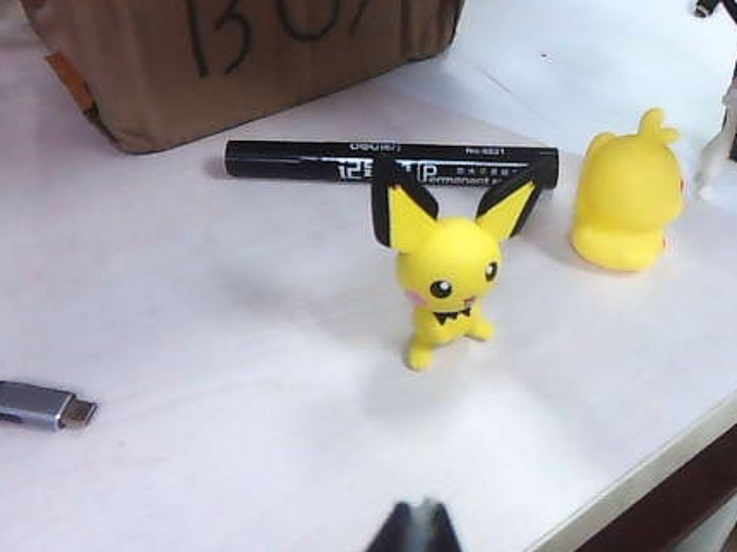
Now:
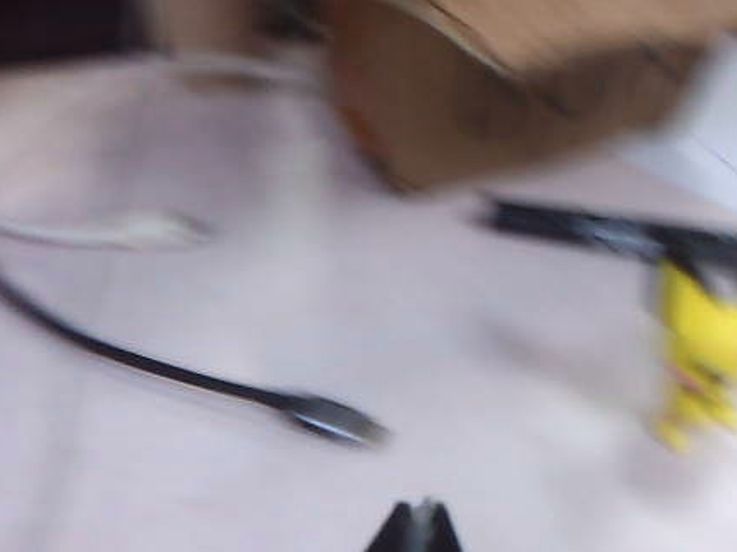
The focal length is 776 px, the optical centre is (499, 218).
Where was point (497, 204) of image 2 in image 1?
[228, 145]
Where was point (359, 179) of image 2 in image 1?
[81, 140]
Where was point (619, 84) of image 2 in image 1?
[364, 8]
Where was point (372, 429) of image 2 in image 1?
[76, 406]
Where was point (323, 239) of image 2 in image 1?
[33, 209]
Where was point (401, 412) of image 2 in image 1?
[118, 382]
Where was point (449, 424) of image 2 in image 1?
[175, 386]
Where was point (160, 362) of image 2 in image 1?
out of view
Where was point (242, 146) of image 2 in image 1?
out of view
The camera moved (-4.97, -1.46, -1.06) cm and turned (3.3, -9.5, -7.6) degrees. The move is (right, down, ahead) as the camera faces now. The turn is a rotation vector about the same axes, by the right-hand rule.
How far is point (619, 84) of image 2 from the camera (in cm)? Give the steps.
Match in image 1: (364, 8)
Lens distortion: small
Corrected for the turn = (364, 8) rotated by (-3.3, 9.5, 7.6) degrees = (520, 50)
Disparity in x = 520 - 619 = -99 px
Pixels from centre = 520 - 499 = 21 px
Depth = (focal length × move right - pixels from centre × move ahead) / disparity = (776 × (-4.97) - 21 × (-1.06)) / (-99) = (-3856.72 - (-22.26)) / (-99) = -3834.46 / (-99) = 38.7 cm
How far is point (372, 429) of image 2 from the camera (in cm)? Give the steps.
Match in image 1: (76, 406)
Lens distortion: small
Corrected for the turn = (76, 406) rotated by (-3.3, 9.5, 7.6) degrees = (204, 392)
Disparity in x = 204 - 372 = -168 px
Pixels from centre = 204 - 499 = -295 px
Depth = (focal length × move right - pixels from centre × move ahead) / disparity = (776 × (-4.97) - (-295) × (-1.06)) / (-168) = (-3856.72 - 312.7) / (-168) = -4169.42 / (-168) = 24.8 cm
